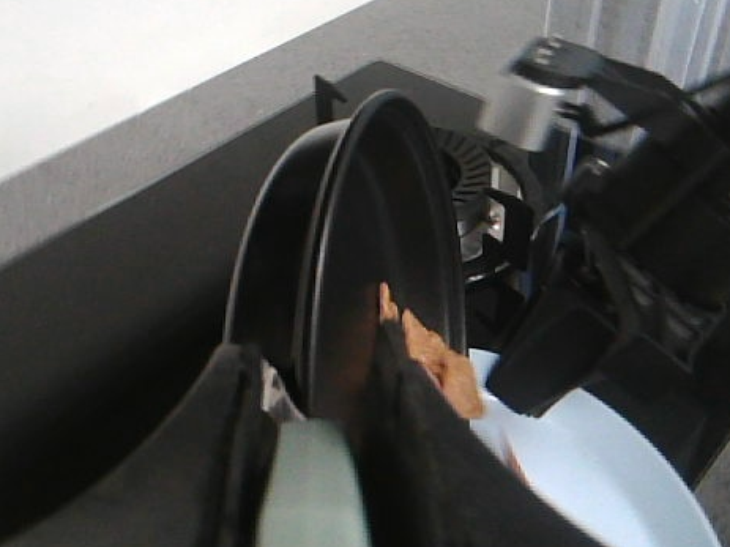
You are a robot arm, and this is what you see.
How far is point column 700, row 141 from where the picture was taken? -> About 26.4 cm
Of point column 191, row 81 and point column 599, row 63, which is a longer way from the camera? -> Point column 191, row 81
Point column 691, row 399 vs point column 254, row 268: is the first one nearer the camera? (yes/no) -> No
